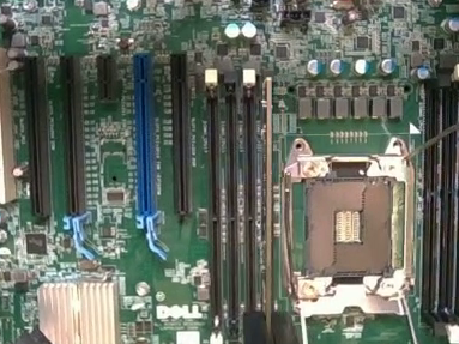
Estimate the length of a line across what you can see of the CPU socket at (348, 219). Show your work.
True size ≈ 8.7 cm
Edge pixels: (347, 309), (349, 156)
Size in the image = √((349 − 347)² + (309 − 156)²) = 153 px
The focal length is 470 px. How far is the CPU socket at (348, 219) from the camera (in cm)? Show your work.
Distance = focal length × true size ÷ size in the image = 470 × 8.7 ÷ 153 = 26.7 cm
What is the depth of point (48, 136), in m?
0.271
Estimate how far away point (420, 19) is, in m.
0.269
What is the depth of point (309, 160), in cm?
27.2
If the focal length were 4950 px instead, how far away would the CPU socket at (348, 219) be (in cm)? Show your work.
Distance = focal length × true size ÷ size in the image = 4950 × 8.7 ÷ 153 = 281.5 cm
